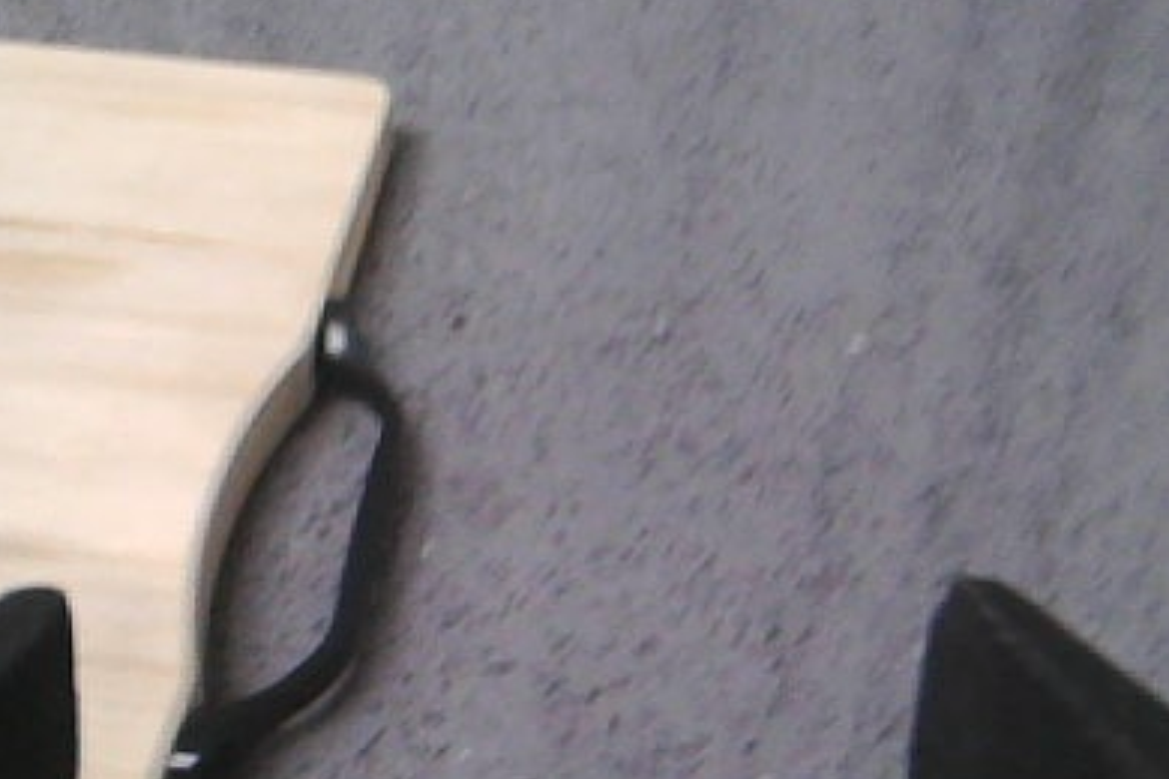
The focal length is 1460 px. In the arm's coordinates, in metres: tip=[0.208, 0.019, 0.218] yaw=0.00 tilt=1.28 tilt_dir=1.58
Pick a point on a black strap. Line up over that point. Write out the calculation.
Black strap: at (217, 735)
Where the gripper would land: below the picture
Error right in the picture ~ -0.048 m
Error up in the picture ~ 0.060 m
Picture right, in the arm's axes = (cos(yaw), sin(yaw)) = (cos(0.00), sin(0.00)) = (1.000, 0.000)
Picture up, in the arm's axes = (-sin(yaw), cos(yaw)) = (0.000, 1.000)
Move = error right * picture right + error up * picture up = -0.048 * (1.000, 0.000) + 0.060 * (0.000, 1.000) = (-0.048, 0.060) m
New position = tip + move = (0.208, 0.019) + (-0.048, 0.060) = (0.160, 0.079) m
Length of the move = sqrt((-0.048)**2 + 0.060**2) = 0.077 m
Lined up already (within 0.02 m)? 0.077 >= 0.02, so no
